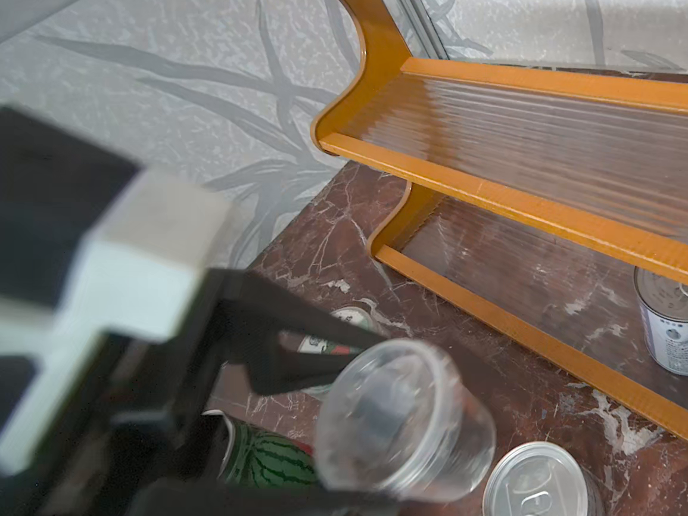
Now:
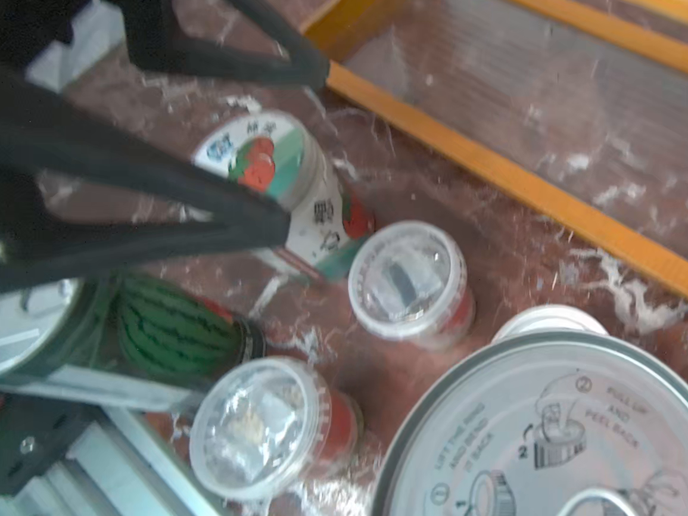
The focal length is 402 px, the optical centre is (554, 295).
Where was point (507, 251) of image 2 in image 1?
[519, 387]
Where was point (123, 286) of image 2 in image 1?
[253, 445]
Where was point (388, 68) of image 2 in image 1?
[435, 248]
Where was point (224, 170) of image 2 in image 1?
[319, 352]
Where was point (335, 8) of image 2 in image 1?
[399, 213]
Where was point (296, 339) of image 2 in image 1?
hidden
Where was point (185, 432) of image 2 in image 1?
out of view
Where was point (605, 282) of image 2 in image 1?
[596, 409]
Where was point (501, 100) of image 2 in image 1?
[516, 262]
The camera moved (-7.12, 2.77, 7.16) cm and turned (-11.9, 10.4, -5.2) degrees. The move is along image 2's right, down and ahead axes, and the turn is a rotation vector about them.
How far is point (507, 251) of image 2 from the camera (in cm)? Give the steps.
In image 1: (519, 387)
Lens distortion: small
Without the rotation = (519, 387) rotated by (11.9, -10.4, 5.2) degrees = (441, 297)
Parallax in x = 441 - 507 = -66 px
Pixels from centre = 441 - 554 = -113 px
Depth = (focal length * move right - pixels from centre * move ahead) / parallax = (402 * (-7.12) - (-113) * 7.16) / (-66) = (-2862.24 - (-809.08)) / (-66) = -2053.16 / (-66) = 31.1 cm
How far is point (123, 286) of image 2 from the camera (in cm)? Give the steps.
In image 1: (253, 445)
Lens distortion: small, but non-square pixels can throw off triangulation
Depth ≈ 21.3 cm
